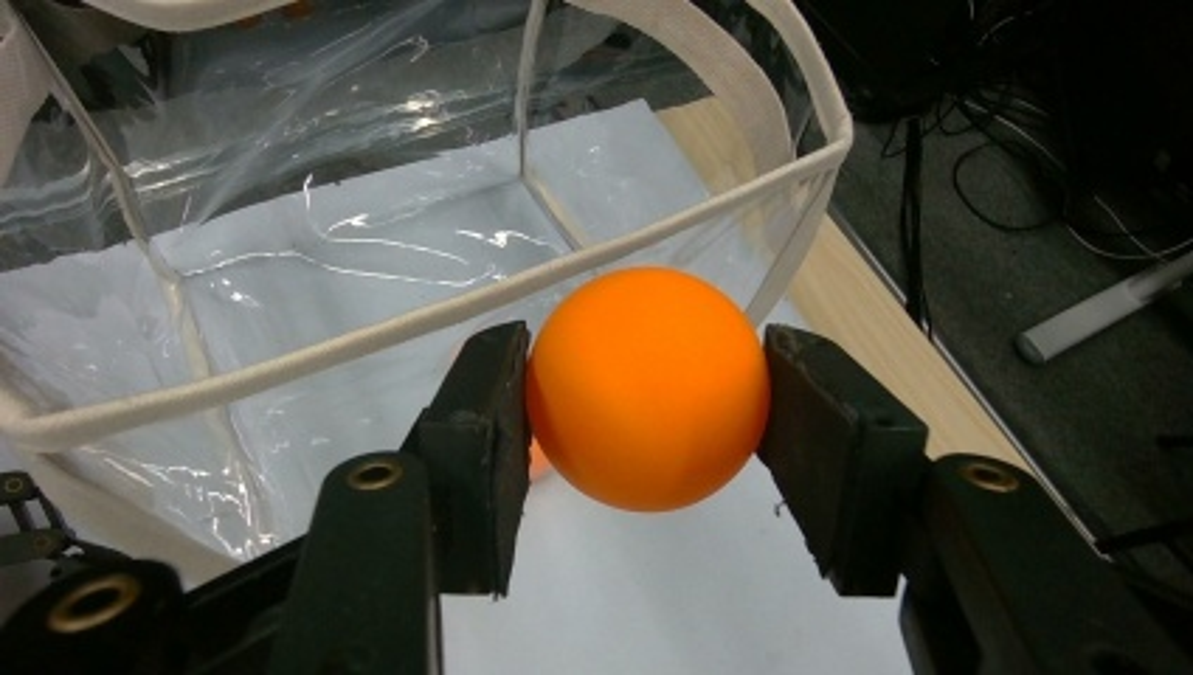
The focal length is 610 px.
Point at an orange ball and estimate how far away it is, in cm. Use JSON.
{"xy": [648, 383], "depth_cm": 8.3}
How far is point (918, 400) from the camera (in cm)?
43.0
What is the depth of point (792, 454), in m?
0.087
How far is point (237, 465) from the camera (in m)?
0.319
